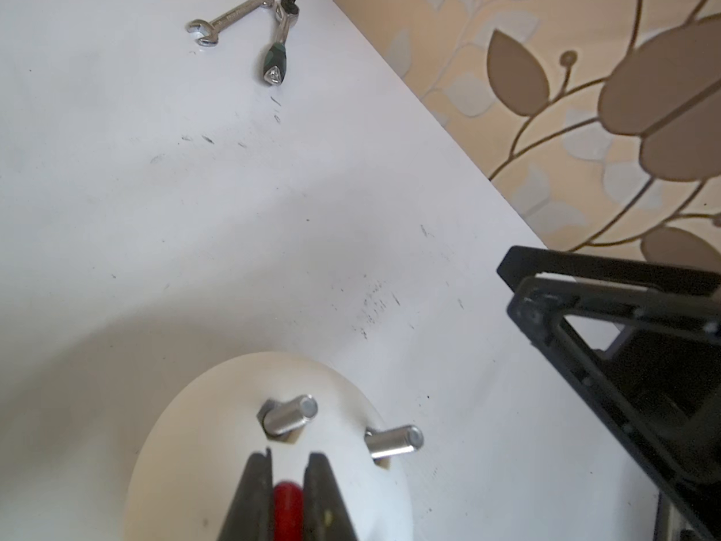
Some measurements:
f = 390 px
Between point (665, 340) and the red sleeve at (287, 534), the one that lies farther from the camera is point (665, 340).
Of point (315, 122) and point (422, 26), the more distant from the viewpoint is point (422, 26).
Point (408, 68) is at a depth of 23 in.
